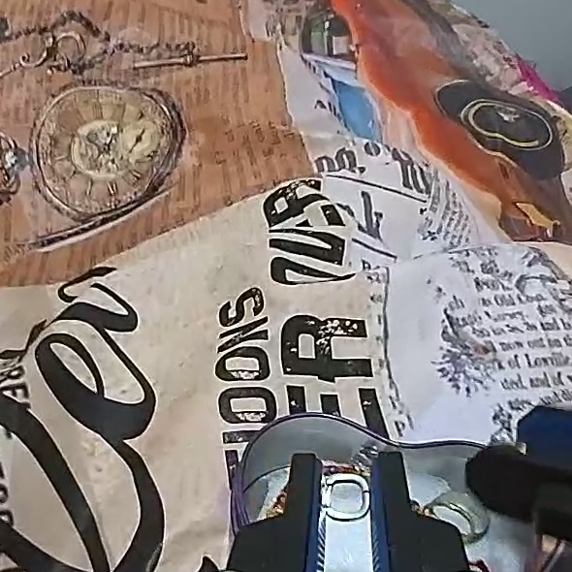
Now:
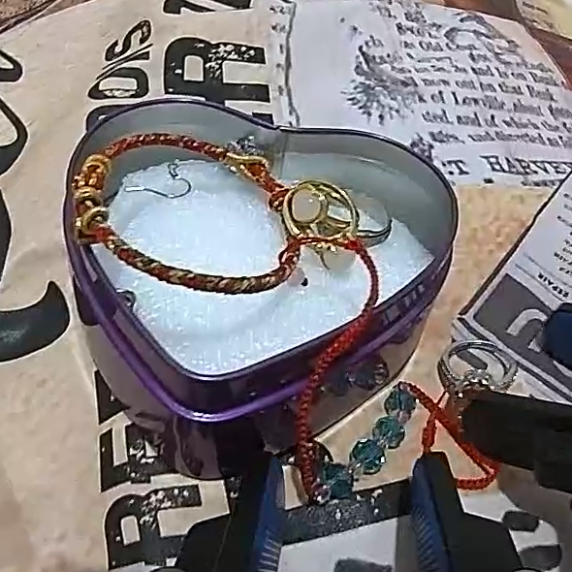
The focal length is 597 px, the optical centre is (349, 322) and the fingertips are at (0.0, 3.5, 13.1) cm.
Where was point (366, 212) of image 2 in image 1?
[466, 513]
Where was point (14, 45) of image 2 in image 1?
[124, 286]
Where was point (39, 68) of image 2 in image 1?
[153, 318]
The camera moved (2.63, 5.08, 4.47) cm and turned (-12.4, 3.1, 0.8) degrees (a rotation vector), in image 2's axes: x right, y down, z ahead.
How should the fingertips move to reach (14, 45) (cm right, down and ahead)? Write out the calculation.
In image 1: (124, 286)
Lens distortion: too large to triangulate
Depth by eye ≈ 21.8 cm
Right of the camera ≈ -15.2 cm
Down from the camera ≈ -12.6 cm
From the fingertips = (right, down, depth) − fingertips = (-15.2, -12.6, 21.8) − (0.0, 3.5, 13.1) = (-15.2, -16.1, 8.7) cm
Between the fingers? no
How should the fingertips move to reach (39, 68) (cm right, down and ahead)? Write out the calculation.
In image 1: (153, 318)
Lens distortion: too large to triangulate
Depth by eye ≈ 21.3 cm
Right of the camera ≈ -13.2 cm
Down from the camera ≈ -10.8 cm
From the fingertips = (right, down, depth) − fingertips = (-13.2, -10.8, 21.3) − (0.0, 3.5, 13.1) = (-13.2, -14.3, 8.2) cm
Between the fingers? no
